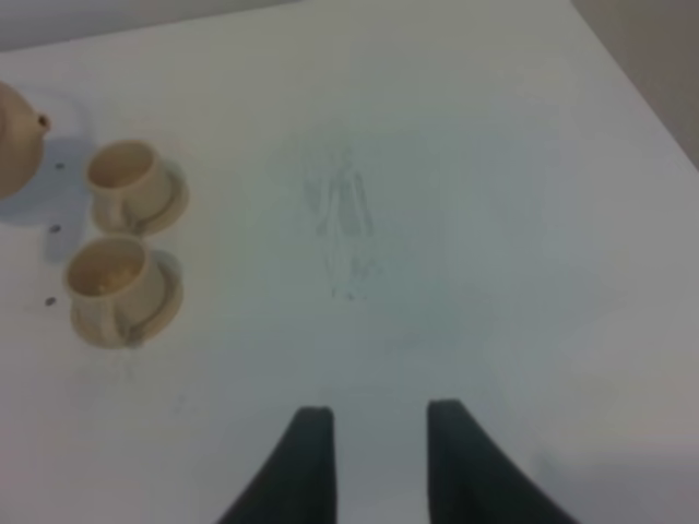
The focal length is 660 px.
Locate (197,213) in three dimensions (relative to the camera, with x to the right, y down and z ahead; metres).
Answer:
(-0.117, -0.038, 0.505)

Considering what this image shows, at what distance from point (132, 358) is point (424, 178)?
0.246 meters

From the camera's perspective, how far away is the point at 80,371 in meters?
0.422

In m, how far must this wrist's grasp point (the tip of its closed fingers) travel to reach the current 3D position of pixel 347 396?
0.278

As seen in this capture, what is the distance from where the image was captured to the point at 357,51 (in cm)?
62.2

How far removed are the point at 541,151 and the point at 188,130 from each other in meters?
0.292

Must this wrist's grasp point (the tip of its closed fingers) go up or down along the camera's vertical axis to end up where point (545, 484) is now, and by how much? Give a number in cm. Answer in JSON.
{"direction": "down", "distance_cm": 8.6}

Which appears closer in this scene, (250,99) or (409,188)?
(409,188)

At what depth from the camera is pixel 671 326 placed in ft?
1.335

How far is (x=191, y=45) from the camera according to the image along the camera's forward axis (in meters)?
0.652

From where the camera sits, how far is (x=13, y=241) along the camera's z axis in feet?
1.650

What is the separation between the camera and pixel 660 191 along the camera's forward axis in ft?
1.569

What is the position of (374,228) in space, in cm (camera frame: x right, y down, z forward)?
(1.6, -2.5, 47.9)

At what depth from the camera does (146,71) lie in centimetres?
63.1

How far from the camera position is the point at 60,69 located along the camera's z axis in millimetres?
644

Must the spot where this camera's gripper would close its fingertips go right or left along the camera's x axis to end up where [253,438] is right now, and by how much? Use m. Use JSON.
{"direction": "left", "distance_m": 0.058}

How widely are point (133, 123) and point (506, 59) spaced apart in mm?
332

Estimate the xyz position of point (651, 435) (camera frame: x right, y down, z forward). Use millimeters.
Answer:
(44, 25, 99)

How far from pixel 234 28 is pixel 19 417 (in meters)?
0.425

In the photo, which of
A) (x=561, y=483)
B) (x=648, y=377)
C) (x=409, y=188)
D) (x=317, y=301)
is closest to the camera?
(x=561, y=483)

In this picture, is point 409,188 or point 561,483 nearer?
point 561,483

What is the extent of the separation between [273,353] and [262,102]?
26.1cm

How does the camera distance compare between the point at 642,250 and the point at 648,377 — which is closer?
the point at 648,377

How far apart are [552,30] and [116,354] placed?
0.471 meters

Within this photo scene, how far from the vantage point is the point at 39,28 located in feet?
2.245

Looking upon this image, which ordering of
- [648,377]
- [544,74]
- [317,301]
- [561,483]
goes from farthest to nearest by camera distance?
[544,74] → [317,301] → [648,377] → [561,483]

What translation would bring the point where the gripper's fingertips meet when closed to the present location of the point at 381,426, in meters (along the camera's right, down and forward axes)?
(0.015, 0.063, 0.260)
